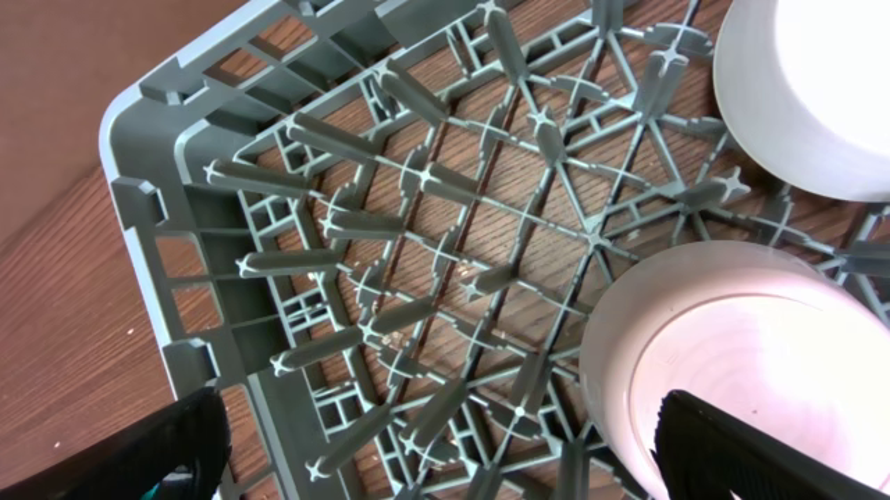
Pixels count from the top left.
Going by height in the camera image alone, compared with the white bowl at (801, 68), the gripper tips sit lower.
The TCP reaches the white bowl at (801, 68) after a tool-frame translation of 12.8 centimeters right, 6.3 centimeters up and 10.0 centimeters forward.
